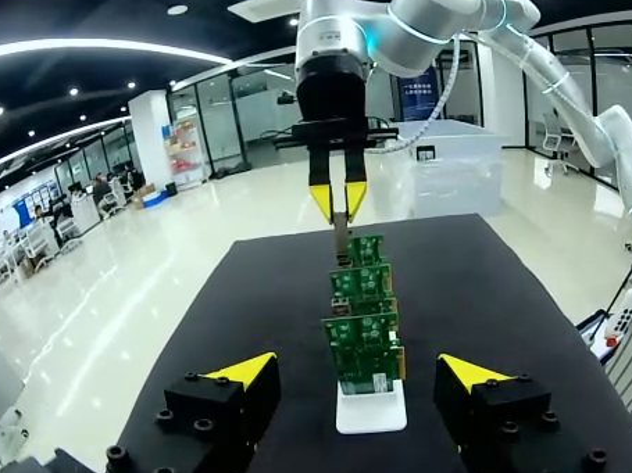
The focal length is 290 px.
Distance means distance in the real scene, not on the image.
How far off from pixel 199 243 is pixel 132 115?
4.31m

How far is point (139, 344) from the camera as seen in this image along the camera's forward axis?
170.6cm

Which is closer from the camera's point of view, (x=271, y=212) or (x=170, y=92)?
(x=271, y=212)

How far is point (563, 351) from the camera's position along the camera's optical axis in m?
0.27

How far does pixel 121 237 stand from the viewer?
400.1cm

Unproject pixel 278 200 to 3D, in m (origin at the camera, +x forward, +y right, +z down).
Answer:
(3.727, -0.487, -0.461)

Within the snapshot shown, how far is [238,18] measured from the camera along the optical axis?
10.437 feet

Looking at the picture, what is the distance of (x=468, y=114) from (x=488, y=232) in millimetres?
5210

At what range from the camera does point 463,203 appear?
2.29 m

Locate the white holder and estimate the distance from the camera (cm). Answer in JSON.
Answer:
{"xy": [372, 414], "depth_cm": 28.2}

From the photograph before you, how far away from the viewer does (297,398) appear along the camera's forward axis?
0.33m

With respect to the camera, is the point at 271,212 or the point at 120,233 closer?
the point at 271,212

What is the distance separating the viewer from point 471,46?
412.1cm

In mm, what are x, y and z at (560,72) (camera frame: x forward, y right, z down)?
(423, 547, -407)

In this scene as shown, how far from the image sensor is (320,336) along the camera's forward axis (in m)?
0.43

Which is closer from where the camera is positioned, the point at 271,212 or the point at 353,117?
the point at 353,117

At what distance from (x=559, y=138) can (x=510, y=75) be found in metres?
1.50

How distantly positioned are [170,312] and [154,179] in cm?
456.9
